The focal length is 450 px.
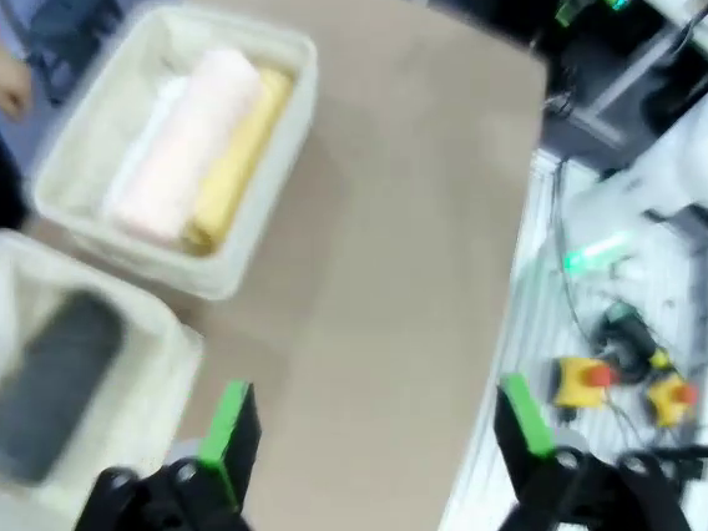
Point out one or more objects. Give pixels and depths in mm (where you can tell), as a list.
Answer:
- grey towel [52,378]: 346 mm
- peach towel [190,147]: 436 mm
- basket [289,79]
- pale yellow towel [239,158]: 450 mm

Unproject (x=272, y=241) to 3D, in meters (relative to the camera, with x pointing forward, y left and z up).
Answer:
(0.512, 0.094, 0.028)

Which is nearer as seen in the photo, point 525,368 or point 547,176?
point 525,368

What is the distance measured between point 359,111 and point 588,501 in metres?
0.567

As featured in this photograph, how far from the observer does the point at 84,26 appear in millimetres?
1127

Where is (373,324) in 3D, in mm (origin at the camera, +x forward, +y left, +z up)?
(507, -22, -67)

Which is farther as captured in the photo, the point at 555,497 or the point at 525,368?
the point at 525,368

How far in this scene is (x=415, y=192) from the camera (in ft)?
1.859

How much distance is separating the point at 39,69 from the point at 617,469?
6.201ft

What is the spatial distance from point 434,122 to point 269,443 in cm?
46.3

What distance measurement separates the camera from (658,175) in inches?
22.03

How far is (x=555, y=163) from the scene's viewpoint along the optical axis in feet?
2.695

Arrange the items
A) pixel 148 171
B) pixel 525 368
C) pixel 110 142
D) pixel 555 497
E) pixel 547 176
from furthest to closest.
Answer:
pixel 547 176 > pixel 525 368 > pixel 110 142 > pixel 148 171 > pixel 555 497

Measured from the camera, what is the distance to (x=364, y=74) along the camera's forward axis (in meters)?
0.606

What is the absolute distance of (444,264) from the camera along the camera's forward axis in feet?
1.792

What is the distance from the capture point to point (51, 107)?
1.381m

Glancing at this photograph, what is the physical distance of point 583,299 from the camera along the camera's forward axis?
74.2cm

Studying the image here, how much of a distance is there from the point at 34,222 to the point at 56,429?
0.854ft
